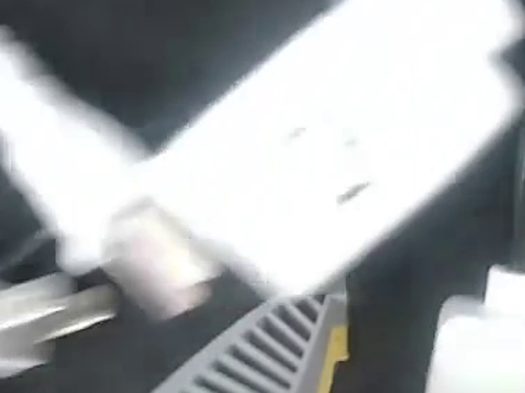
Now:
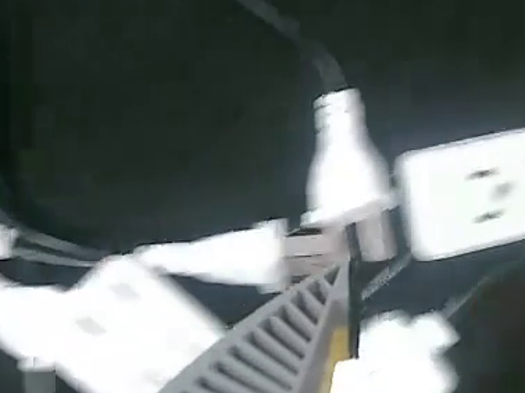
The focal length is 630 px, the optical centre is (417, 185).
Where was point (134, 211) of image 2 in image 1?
out of view
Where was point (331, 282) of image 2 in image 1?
moved
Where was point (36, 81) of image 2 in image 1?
out of view
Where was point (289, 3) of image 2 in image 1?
out of view
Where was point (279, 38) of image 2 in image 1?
out of view
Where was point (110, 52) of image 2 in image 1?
out of view
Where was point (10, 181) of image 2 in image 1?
out of view
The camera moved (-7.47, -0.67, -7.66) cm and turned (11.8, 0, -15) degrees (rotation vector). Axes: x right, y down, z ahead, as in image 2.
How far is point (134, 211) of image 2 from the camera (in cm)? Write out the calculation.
Match in image 1: out of view, so can't triangulate
Depth ~ 19.2 cm
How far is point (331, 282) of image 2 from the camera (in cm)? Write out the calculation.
Match in image 1: it moved, so can't triangulate
Depth ~ 12.3 cm
